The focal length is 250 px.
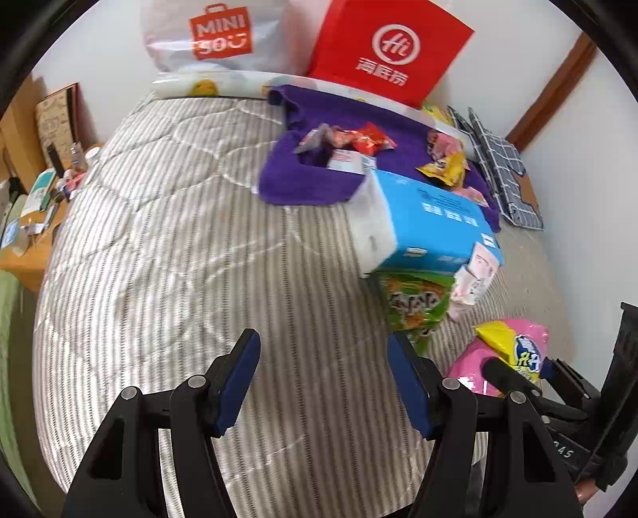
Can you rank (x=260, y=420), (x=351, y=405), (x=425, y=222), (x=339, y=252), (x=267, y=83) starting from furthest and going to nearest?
(x=267, y=83), (x=339, y=252), (x=425, y=222), (x=351, y=405), (x=260, y=420)

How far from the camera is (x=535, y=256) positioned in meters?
0.394

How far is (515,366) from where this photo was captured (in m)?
0.129

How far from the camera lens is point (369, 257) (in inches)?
7.91

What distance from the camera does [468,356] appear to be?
0.156m

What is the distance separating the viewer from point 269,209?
0.712 ft

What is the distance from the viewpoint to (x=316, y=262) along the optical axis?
0.206 m

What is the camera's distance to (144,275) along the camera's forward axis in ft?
0.498

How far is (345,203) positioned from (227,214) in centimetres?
11.9

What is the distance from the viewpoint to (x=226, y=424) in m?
0.066

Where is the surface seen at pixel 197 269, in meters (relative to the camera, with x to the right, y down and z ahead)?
(-0.097, -0.002, 0.169)

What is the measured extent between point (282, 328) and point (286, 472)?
0.350 ft

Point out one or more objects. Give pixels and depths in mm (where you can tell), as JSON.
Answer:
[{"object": "cluttered wooden bedside table", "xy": [28, 255]}, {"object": "red paper bag", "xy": [390, 51]}, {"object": "pale pink packet", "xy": [474, 278], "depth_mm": 194}, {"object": "purple towel", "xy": [295, 179], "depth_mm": 205}, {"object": "white plastic shopping bag", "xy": [215, 36]}, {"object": "checked cloth", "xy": [503, 167]}]

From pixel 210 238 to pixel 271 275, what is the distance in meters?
0.060

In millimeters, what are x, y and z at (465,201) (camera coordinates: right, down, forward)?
(158, -78, 233)

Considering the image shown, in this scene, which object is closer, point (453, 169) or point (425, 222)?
point (425, 222)

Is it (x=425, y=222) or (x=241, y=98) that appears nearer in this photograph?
(x=425, y=222)

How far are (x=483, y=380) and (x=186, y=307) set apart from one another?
22.4 centimetres
